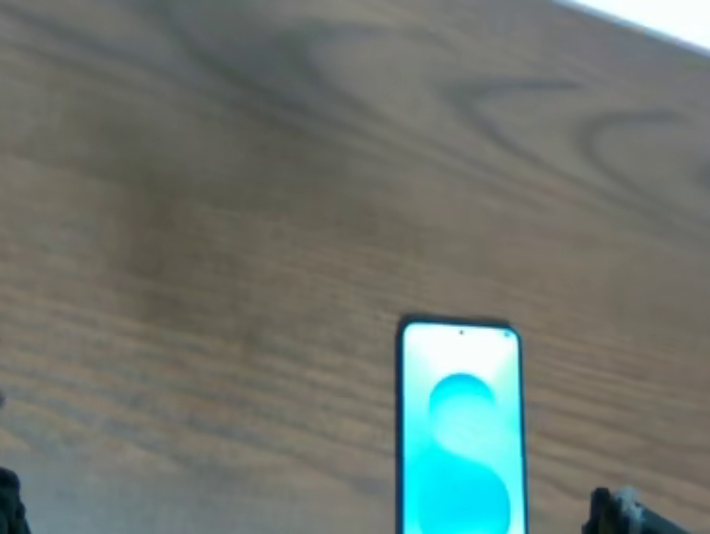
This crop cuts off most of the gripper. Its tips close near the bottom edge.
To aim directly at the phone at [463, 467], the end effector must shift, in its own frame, down.
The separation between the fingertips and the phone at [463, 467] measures 0.260 meters.
